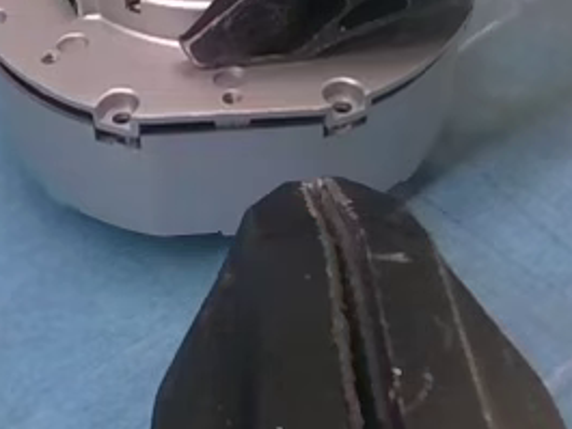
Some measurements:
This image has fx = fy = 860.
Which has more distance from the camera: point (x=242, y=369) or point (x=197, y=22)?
Point (x=197, y=22)

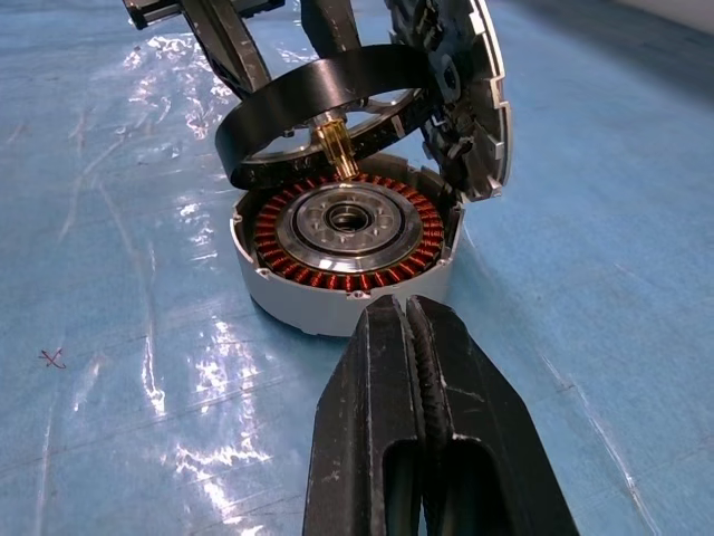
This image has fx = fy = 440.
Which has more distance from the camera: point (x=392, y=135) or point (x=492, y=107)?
Point (x=392, y=135)

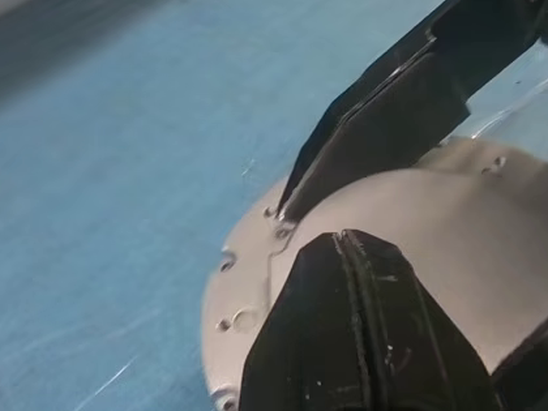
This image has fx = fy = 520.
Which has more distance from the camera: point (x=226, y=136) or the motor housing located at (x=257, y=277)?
Point (x=226, y=136)

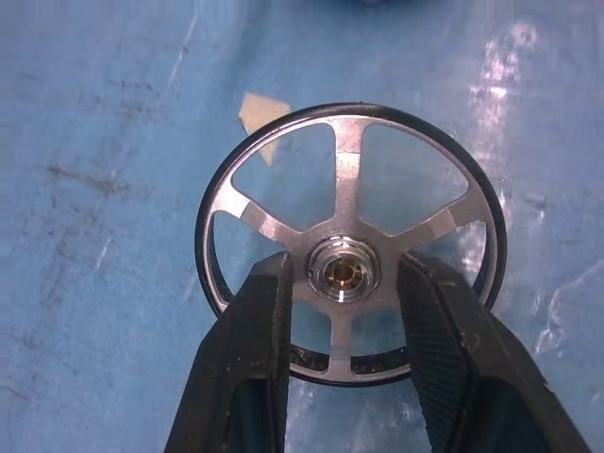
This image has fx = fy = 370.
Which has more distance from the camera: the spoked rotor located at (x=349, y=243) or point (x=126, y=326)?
Point (x=126, y=326)

